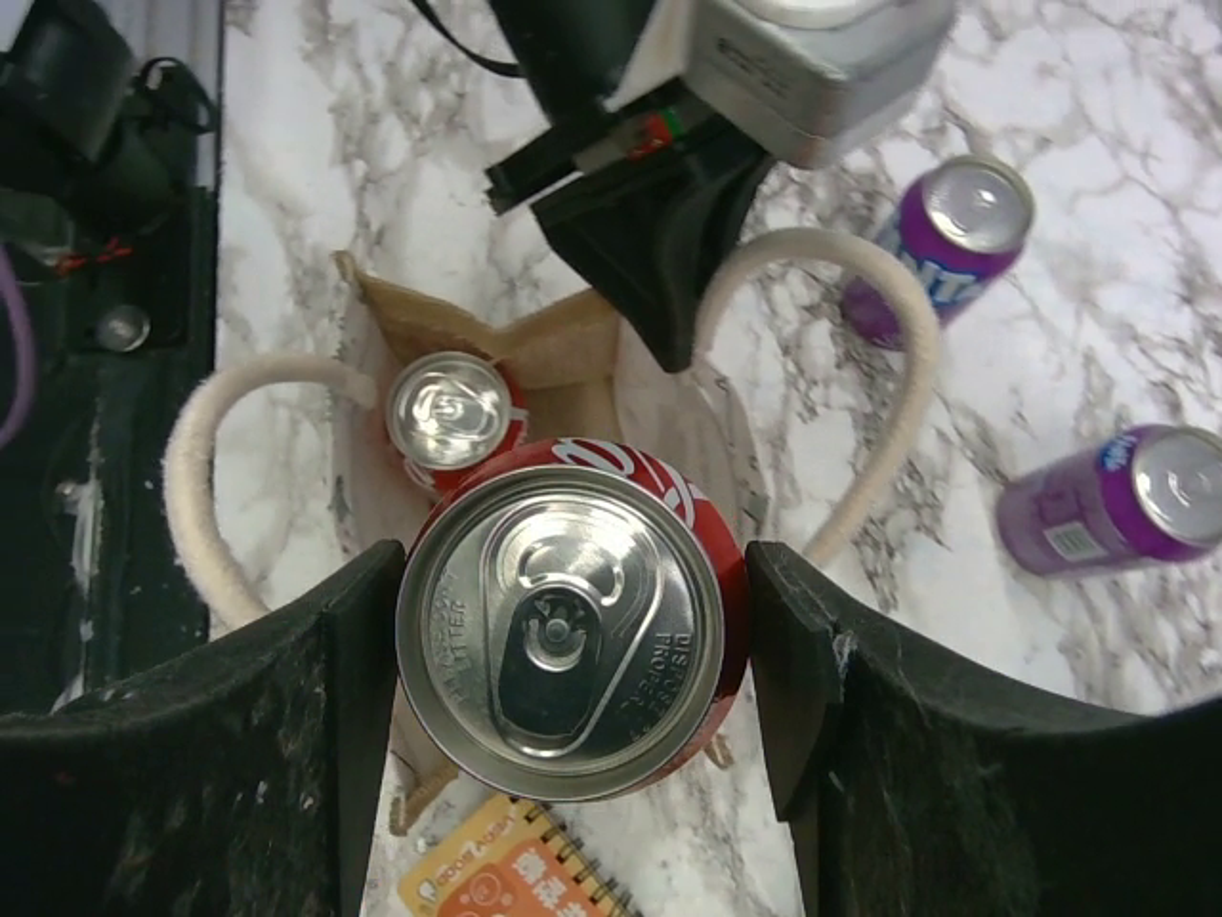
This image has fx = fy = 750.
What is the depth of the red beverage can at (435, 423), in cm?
32.4
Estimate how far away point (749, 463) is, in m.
0.299
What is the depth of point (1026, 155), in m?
0.501
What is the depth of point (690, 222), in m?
0.226
